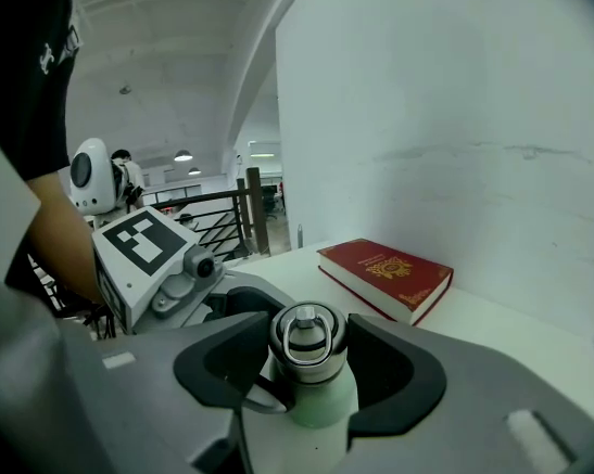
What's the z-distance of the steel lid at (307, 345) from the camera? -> 8.1 cm
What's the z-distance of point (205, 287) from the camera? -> 13.6 cm
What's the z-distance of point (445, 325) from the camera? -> 18.9 cm
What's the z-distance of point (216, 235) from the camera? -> 216.1 cm
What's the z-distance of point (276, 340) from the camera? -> 8.7 cm
